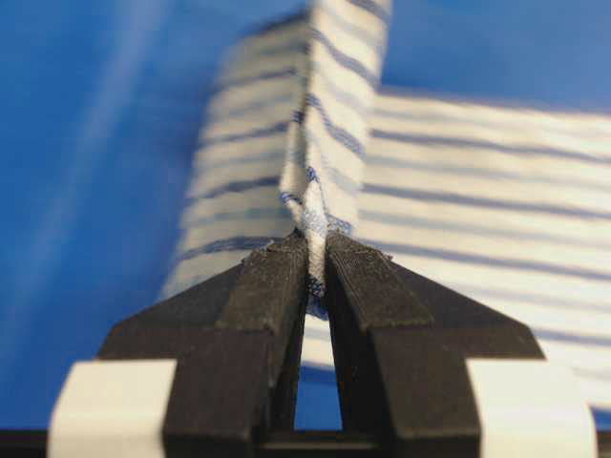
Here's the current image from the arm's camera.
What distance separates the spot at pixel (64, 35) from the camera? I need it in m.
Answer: That's 0.316 meters.
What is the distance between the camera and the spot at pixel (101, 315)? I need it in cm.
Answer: 24.1 centimeters from the camera.
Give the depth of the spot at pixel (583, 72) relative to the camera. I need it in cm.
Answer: Roughly 28.5 centimeters from the viewpoint.
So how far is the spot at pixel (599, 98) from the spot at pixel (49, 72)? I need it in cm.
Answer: I get 26.4 centimeters.
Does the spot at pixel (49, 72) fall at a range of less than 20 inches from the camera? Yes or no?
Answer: Yes
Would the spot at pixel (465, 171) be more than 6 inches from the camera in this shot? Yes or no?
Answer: Yes
